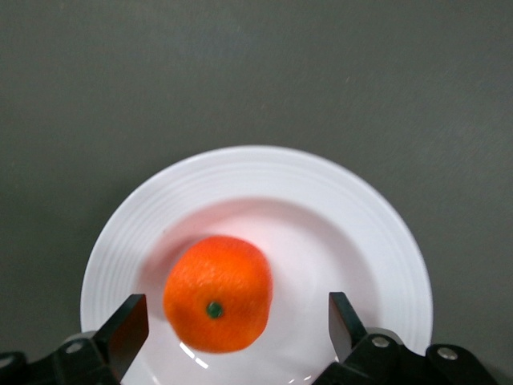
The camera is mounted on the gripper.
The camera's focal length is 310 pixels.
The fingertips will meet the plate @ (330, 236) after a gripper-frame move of 0.06 m right, 0.03 m up and 0.04 m forward.
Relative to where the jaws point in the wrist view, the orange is 0.01 m up.
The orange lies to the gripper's left.
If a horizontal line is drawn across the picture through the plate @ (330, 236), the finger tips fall below it.
